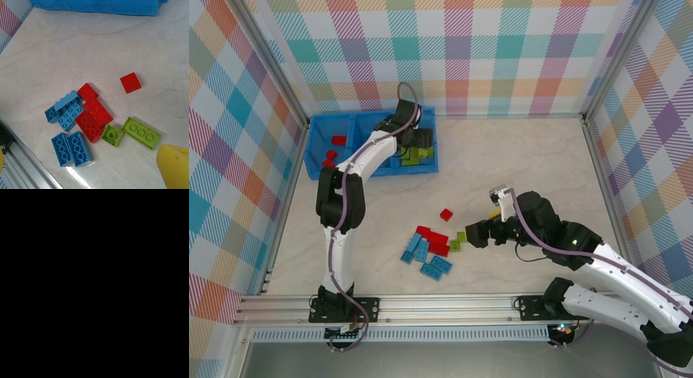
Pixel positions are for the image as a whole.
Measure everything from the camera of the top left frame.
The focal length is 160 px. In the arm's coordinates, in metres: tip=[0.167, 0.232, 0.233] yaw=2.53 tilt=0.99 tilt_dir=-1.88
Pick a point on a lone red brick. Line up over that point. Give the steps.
Lone red brick: at (130, 82)
Where the gripper would land: (132, 165)
Error right in the picture ≈ 0.023 m
Error up in the picture ≈ 0.153 m
Picture right, in the arm's axes = (cos(yaw), sin(yaw)) = (cos(2.53), sin(2.53)) = (-0.819, 0.574)
Picture up, in the arm's axes = (-sin(yaw), cos(yaw)) = (-0.574, -0.819)
Move = error right × picture right + error up × picture up = 0.023 × (-0.819, 0.574) + 0.153 × (-0.574, -0.819) = (-0.107, -0.112) m
Goal = tip + move = (0.167, 0.232) + (-0.107, -0.112) = (0.060, 0.120) m
Distance to move = √((-0.107)² + (-0.112)²) = 0.155 m
Lined up already (within 0.02 m)? 0.155 ≥ 0.02, so no
